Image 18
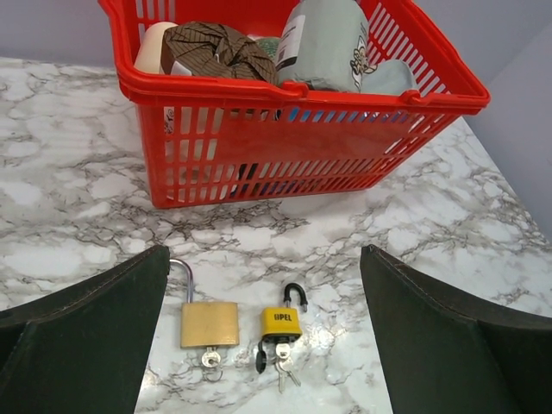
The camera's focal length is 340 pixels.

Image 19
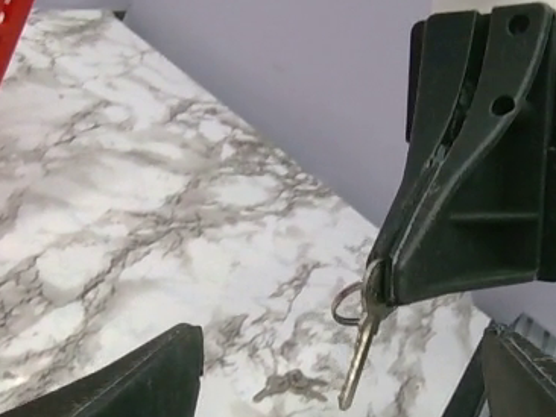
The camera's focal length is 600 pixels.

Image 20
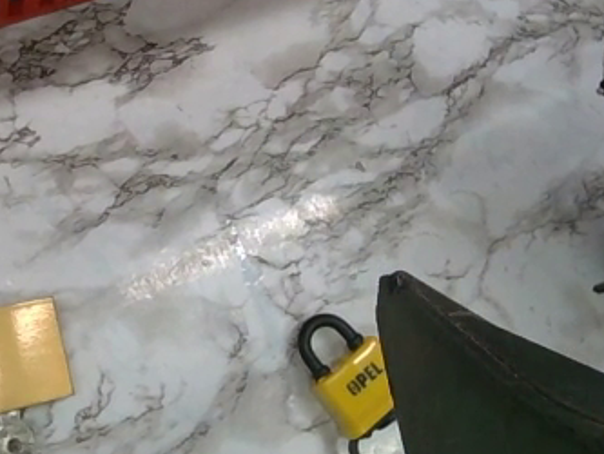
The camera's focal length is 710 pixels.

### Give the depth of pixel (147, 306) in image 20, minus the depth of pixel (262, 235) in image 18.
-122 millimetres

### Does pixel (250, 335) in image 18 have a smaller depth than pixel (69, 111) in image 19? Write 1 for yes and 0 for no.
1

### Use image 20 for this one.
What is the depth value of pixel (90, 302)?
366 millimetres

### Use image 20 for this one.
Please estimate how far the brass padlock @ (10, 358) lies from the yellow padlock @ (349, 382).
174 millimetres

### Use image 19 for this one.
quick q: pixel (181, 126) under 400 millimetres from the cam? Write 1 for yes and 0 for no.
0

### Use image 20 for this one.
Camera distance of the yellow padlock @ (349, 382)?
385 millimetres

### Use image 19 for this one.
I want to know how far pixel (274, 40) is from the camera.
852 millimetres

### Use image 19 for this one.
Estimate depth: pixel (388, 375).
576 millimetres

